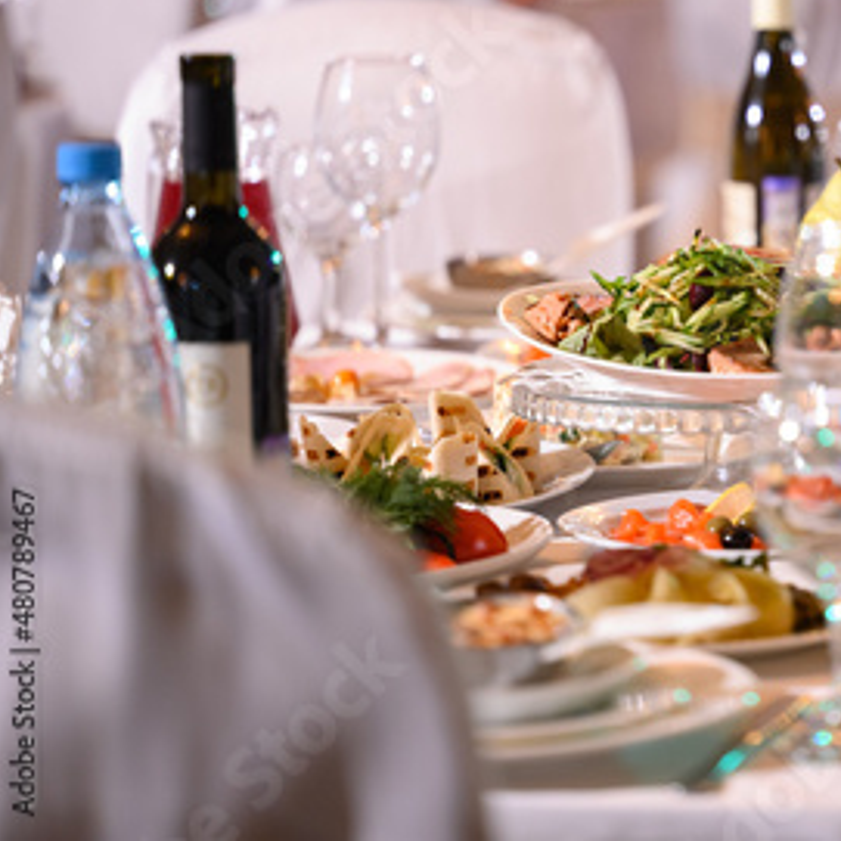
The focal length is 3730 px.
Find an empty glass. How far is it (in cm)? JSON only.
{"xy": [380, 144], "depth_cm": 260.1}
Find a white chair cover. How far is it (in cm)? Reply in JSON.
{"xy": [491, 116], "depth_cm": 328.3}
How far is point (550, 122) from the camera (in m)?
3.31
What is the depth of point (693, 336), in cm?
213.2
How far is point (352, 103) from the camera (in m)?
2.59
